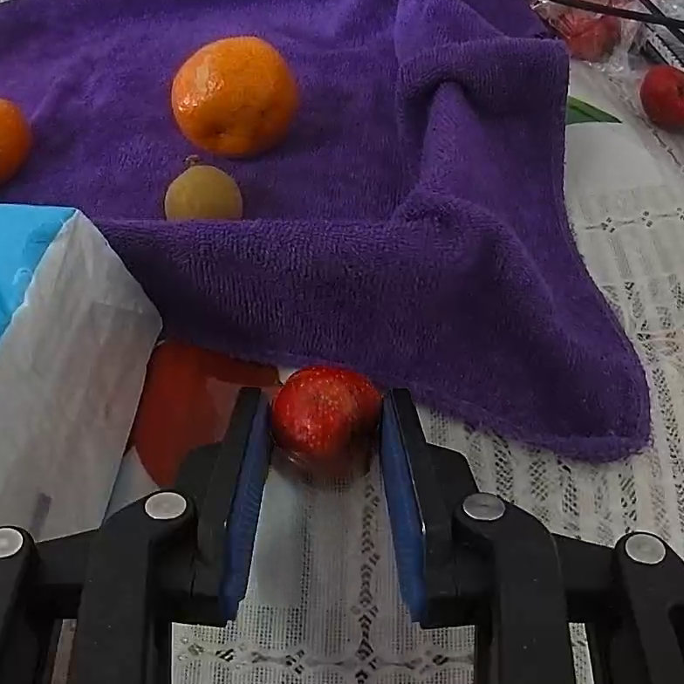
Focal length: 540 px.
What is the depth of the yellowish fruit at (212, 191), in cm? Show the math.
Real size ≈ 2.2 cm
Edges: (166, 192), (239, 191)
Size in the image = √((239 - 166)² + (192 - 191)²) = 73 px
Distance from the camera = focal length × real size / size in the image = 540 × 2.2 / 73 = 16.3 cm
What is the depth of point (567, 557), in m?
0.066
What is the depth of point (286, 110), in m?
0.175
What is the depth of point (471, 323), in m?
0.115
